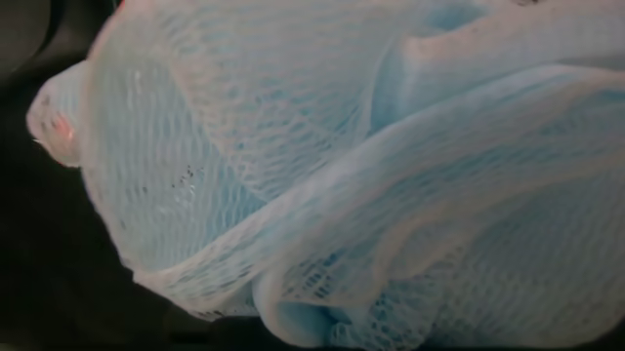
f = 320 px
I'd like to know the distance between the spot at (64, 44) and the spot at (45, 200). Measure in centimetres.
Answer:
They're about 13 centimetres apart.
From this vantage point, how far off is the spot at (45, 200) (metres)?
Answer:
It's about 0.26 metres away.
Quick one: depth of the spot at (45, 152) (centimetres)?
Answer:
The camera is 25 centimetres from the spot at (45, 152).
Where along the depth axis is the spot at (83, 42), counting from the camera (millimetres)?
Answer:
Roughly 206 millimetres.
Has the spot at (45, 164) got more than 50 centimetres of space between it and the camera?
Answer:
No
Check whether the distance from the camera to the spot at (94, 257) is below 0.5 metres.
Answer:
Yes
